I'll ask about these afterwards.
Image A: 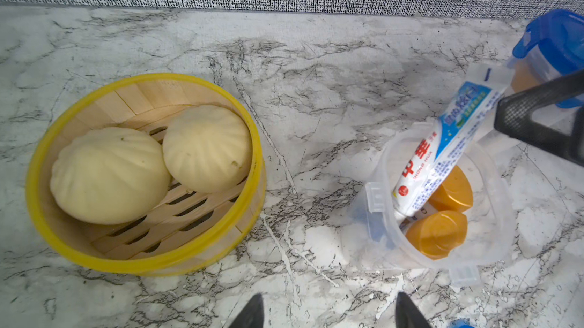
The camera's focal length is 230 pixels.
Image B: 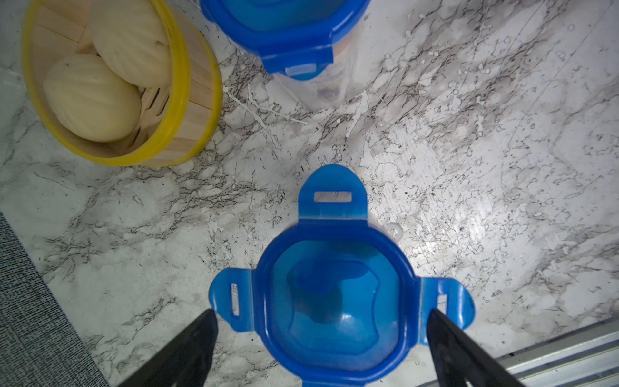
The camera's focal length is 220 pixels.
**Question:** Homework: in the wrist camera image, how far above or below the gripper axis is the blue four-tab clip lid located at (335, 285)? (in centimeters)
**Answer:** 1.1cm up

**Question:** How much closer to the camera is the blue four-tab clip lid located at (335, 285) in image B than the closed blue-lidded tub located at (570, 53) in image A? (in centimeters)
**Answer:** 8.8cm

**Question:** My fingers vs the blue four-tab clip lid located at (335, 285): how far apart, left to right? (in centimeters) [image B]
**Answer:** 0.8cm to the right

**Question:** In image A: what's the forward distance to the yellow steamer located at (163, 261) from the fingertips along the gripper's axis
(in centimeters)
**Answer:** 5.3cm

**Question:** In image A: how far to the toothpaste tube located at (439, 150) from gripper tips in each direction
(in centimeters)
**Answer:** 6.1cm to the right / 4.1cm up / 5.4cm forward

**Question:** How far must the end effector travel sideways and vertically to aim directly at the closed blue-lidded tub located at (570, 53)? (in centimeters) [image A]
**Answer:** 19.4cm to the right / 8.3cm up

